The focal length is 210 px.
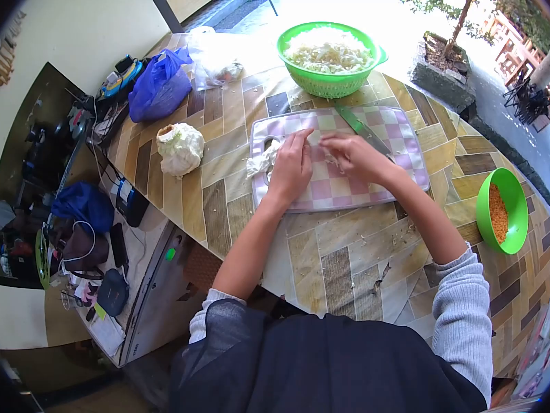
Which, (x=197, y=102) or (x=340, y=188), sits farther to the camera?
(x=197, y=102)

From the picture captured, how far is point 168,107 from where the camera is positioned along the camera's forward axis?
1.560 feet

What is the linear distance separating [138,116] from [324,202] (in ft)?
1.689

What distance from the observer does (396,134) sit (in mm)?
377

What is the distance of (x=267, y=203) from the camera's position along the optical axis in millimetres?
349

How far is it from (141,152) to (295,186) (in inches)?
17.69

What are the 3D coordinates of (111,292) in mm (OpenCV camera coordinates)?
(-644, 341, 593)

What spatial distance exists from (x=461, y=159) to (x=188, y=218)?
2.159 ft

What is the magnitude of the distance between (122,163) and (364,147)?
2.072ft

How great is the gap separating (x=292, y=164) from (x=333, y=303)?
0.258 m

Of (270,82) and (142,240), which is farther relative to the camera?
(142,240)

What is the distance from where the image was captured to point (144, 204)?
65.6 cm

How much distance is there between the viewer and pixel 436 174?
36.1cm

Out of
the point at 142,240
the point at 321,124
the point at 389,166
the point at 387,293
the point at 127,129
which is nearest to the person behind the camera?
the point at 389,166

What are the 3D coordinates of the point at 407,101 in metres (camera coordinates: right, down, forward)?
(0.332, -0.265, 0.408)

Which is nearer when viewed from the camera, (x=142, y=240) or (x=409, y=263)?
(x=409, y=263)

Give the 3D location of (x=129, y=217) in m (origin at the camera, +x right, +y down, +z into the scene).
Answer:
(-0.509, 0.042, 0.612)

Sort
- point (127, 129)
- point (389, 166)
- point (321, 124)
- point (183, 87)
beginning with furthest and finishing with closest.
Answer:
point (127, 129) > point (183, 87) > point (321, 124) > point (389, 166)

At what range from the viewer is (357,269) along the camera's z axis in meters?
0.352

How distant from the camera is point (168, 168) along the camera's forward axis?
40.3 centimetres

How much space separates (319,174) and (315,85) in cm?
18.3

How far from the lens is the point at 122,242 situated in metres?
0.655

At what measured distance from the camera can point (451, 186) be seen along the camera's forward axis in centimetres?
35.0
